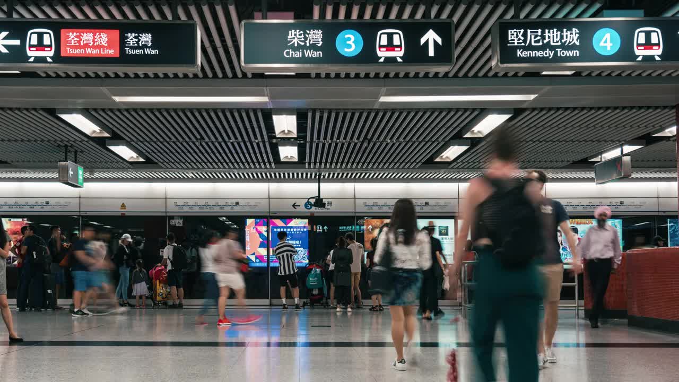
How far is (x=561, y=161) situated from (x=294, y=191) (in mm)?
7113

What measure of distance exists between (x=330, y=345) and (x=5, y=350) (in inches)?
140

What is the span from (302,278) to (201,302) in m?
2.79

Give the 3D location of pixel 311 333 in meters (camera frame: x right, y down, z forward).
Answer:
(-0.39, 1.98, 8.66)

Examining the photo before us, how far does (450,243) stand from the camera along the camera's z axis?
17.8 metres

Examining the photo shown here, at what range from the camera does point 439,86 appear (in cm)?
834

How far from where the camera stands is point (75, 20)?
19.2 ft

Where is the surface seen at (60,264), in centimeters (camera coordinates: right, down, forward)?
(-599, 158, 1341)

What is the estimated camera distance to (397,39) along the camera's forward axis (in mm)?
5914

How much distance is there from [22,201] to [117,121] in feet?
28.5

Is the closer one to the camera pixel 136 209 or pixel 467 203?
pixel 467 203

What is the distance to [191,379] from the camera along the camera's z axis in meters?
5.02

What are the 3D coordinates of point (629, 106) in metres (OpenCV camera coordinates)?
(4.45, -1.29, 9.57)

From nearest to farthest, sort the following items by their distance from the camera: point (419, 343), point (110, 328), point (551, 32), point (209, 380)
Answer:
point (209, 380)
point (551, 32)
point (419, 343)
point (110, 328)

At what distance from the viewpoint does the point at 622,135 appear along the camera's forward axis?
11.7 metres

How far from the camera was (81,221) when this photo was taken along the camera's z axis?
680 inches

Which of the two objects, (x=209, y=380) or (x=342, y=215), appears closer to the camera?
(x=209, y=380)

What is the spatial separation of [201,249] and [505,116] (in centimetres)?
925

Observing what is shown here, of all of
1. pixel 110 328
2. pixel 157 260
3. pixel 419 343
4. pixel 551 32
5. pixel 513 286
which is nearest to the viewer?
pixel 513 286

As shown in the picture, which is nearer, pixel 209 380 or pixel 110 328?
pixel 209 380

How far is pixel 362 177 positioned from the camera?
17250 mm

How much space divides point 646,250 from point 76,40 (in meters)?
8.38

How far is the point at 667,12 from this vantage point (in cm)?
666
